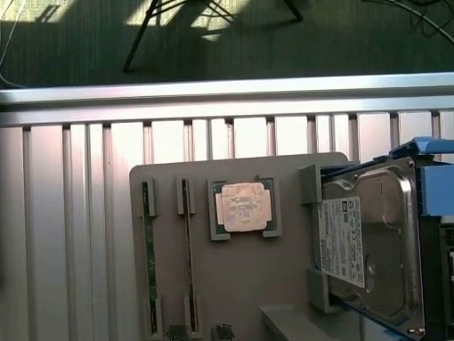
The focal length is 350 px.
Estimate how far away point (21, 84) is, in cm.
118.0
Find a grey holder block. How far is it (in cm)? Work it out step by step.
Position in the image: (317, 283)
Edges: (308, 268), (328, 313)
Size in the image = √((328 − 308)² + (313 − 268)²) = 49 px
Physical size ≈ 4.4 cm
Depth = focal length × physical size / size in the image = 350 × 4.4 / 49 = 31.4 cm
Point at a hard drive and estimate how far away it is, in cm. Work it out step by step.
Position in the image: (386, 261)
Edges: (382, 161), (391, 329)
Size in the image = √((391 − 382)² + (329 − 161)²) = 168 px
Physical size ≈ 10.1 cm
Depth = focal length × physical size / size in the image = 350 × 10.1 / 168 = 21.0 cm
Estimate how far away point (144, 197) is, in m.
0.312
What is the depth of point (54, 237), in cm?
34.2
